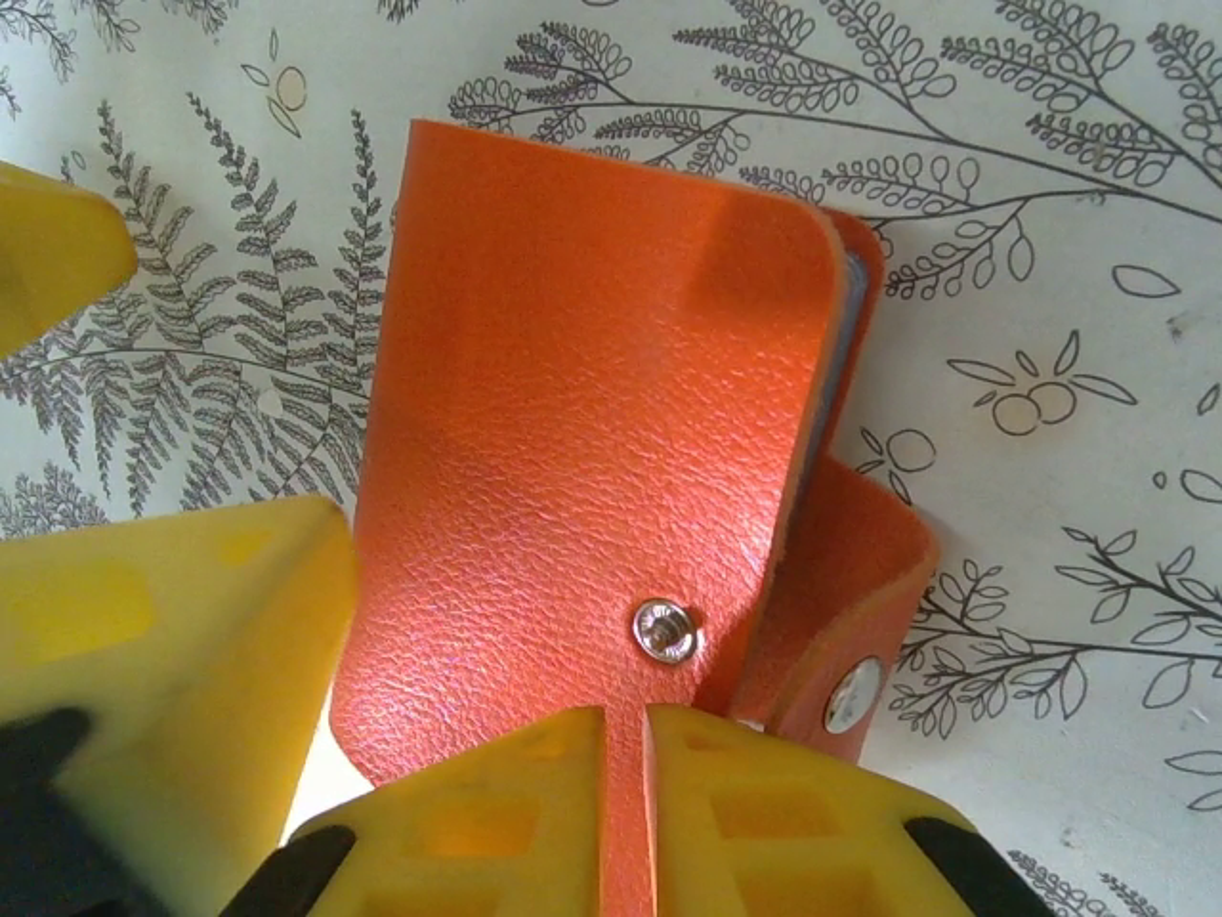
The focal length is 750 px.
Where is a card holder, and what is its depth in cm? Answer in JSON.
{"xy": [592, 421], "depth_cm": 8.9}
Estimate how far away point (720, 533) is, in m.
0.082
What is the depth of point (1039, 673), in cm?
9.3
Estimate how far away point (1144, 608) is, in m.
0.086
